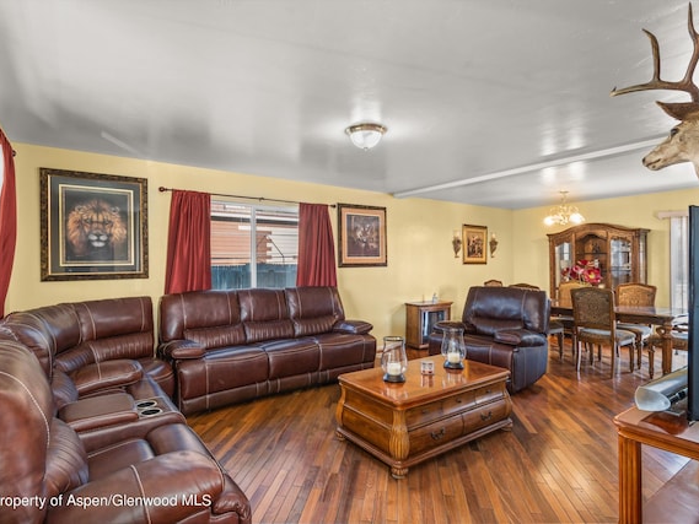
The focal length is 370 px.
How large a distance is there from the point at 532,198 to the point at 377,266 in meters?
2.92

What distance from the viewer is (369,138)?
285 centimetres

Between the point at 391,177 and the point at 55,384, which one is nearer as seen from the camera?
the point at 55,384

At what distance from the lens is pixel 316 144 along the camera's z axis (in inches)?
131

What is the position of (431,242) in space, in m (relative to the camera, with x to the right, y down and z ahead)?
(1.40, -0.34, 6.47)

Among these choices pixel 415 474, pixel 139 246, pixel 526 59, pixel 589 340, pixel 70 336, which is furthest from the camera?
pixel 589 340

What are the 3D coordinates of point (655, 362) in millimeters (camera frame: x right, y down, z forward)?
(3923, 1295, 4980)

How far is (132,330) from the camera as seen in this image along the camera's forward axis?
3.42 metres

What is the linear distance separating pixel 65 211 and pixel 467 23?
362 centimetres

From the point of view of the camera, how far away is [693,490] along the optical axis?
1.50 meters

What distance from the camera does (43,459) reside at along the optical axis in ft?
3.41

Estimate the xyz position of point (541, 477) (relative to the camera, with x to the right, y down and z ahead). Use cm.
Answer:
(117, 133, 235)

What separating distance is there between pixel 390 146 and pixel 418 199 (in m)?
2.90

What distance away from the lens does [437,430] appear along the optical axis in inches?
98.3

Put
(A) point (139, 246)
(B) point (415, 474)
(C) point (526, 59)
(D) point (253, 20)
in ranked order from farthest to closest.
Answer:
(A) point (139, 246), (B) point (415, 474), (C) point (526, 59), (D) point (253, 20)

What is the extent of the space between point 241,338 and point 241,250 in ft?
3.68

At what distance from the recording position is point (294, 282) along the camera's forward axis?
497 centimetres

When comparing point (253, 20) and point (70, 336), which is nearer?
point (253, 20)

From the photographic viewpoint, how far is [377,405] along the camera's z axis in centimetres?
251

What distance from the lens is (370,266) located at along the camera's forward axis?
560 centimetres

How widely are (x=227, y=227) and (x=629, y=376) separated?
16.2ft

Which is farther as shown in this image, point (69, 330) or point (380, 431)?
point (69, 330)

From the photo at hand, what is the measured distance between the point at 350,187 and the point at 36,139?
11.4 ft
